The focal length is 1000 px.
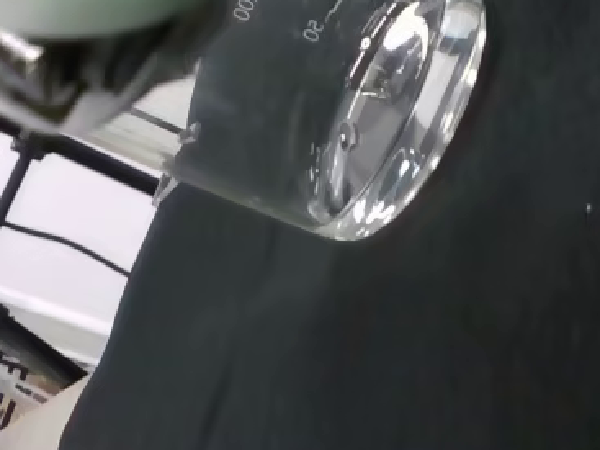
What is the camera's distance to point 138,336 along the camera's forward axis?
41.2 cm

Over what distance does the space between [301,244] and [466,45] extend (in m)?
0.077

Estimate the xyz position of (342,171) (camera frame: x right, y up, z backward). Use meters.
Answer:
(0.009, 0.011, -0.211)

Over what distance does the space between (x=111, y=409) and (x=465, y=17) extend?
26.0 cm

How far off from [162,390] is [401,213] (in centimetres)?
16.2

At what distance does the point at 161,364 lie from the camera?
13.81 inches

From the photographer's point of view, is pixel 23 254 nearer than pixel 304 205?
No

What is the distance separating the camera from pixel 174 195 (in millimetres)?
469

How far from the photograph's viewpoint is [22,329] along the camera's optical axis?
647 mm

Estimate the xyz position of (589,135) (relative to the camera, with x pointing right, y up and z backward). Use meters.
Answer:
(0.041, 0.013, -0.142)

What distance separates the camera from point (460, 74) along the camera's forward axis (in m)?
0.188

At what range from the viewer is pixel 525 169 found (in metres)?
0.155

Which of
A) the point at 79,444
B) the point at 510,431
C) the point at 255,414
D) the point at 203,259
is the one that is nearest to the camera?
the point at 510,431

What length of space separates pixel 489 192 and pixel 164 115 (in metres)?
0.075

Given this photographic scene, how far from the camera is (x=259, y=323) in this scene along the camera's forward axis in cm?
25.8

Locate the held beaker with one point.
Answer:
(329, 90)

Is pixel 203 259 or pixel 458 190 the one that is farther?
pixel 203 259

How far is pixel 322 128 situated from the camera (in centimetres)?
22.0
